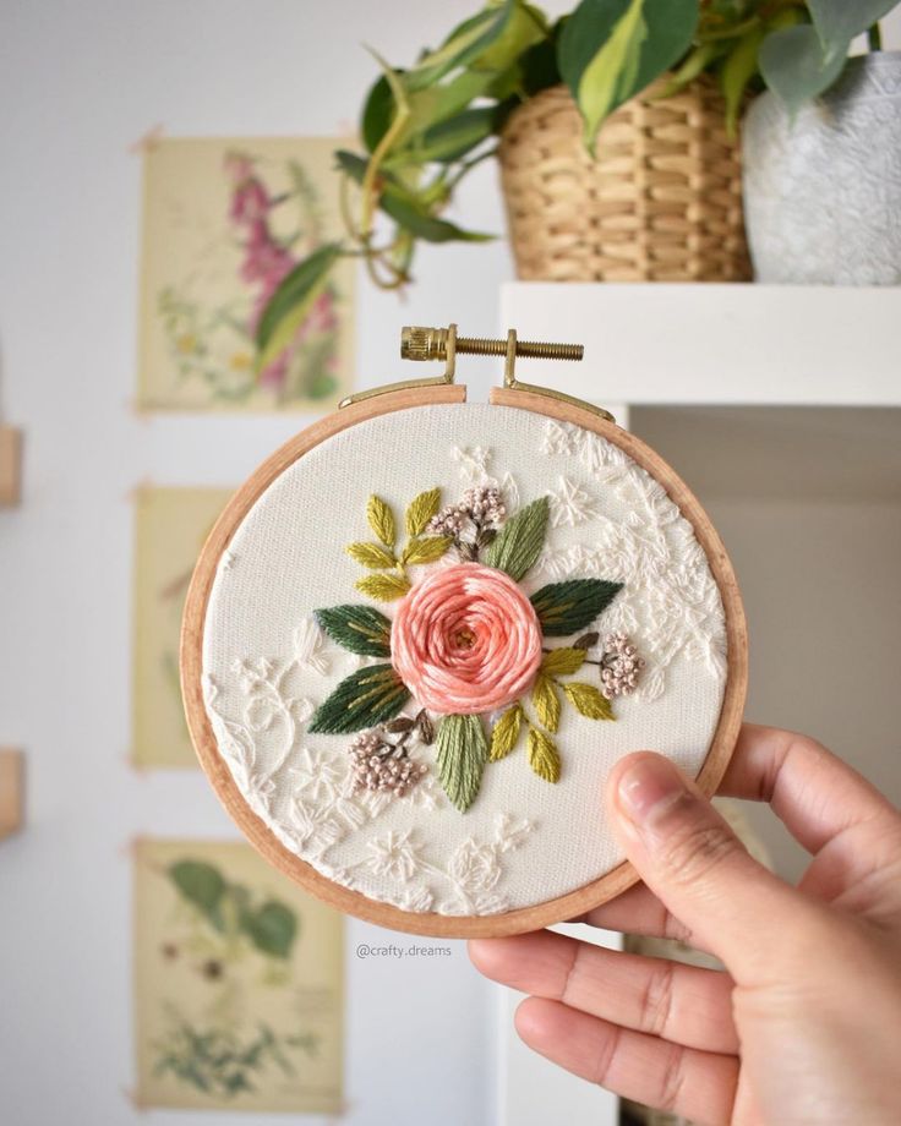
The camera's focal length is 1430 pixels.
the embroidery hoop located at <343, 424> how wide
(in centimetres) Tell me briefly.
About 10.8 centimeters across.
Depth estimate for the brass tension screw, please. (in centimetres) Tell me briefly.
27.9 centimeters from the camera.
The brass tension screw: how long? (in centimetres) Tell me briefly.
That's around 3.6 centimeters.
